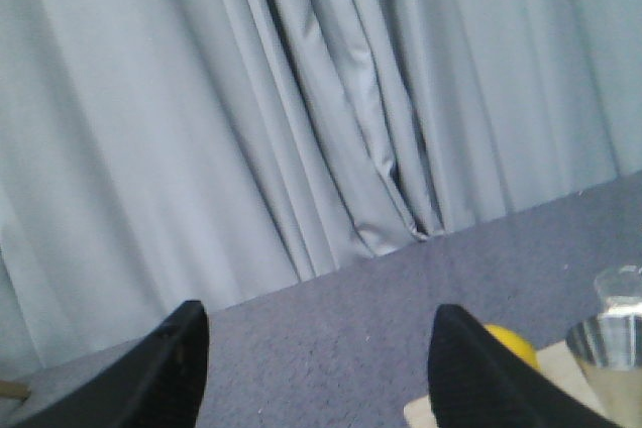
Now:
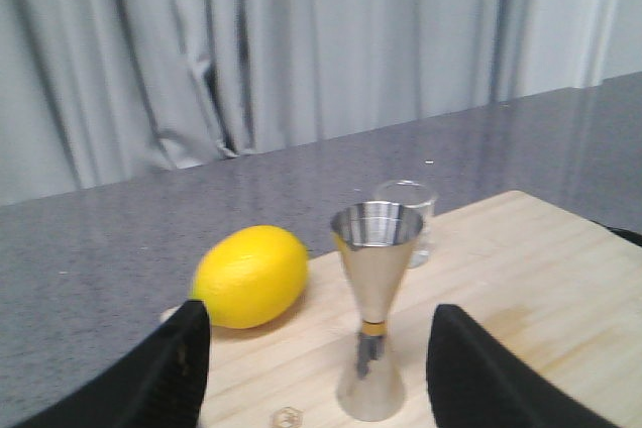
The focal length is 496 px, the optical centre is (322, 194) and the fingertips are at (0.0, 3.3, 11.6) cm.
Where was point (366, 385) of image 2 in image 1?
out of view
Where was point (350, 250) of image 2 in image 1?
[590, 365]
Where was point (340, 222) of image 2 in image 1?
[574, 338]
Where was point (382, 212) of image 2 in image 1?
[618, 326]
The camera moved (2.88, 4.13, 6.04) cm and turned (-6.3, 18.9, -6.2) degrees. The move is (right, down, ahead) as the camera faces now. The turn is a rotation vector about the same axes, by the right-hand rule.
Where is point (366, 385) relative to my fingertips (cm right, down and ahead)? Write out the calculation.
Match in image 1: out of view, so can't triangulate
Depth ~ 28.5 cm
Right of the camera ~ 2.5 cm
Down from the camera ~ 10.8 cm
From the fingertips = (right, down, depth) - fingertips = (2.5, 10.8, 28.5) - (0.0, 3.3, 11.6) = (2.5, 7.5, 16.9) cm
If I closed now, would that point be between the fingertips? no
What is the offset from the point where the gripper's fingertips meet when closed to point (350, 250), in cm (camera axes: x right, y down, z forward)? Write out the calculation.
Match in image 1: (590, 365)
Lens distortion: small
Without the rotation = (590, 365) rotated by (6.3, -18.9, 6.2) degrees = (386, 308)
Shift in y = 308 - 250 = 58 px
Pixels from centre = 308 - 194 = 114 px
Depth = (focal length * move down - pixels from centre * move ahead) / shift = (496 * 4.13 - 114 * 6.04) / 58 = (2048.48 - 688.56) / 58 = 1359.92 / 58 = 23.4 cm
Right of the camera = (x - centre x) * depth / focal length = (350 - 322) * 23.4 / 496 = 1.3 cm
Down from the camera = (y - centre y) * depth / focal length = (250 - 194) * 23.4 / 496 = 2.6 cm
From the fingertips = (right, down, depth) - fingertips = (1.3, 2.6, 23.4) - (0.0, 3.3, 11.6) = (1.3, -0.7, 11.8) cm
If I closed now, would that point be between the fingertips? no
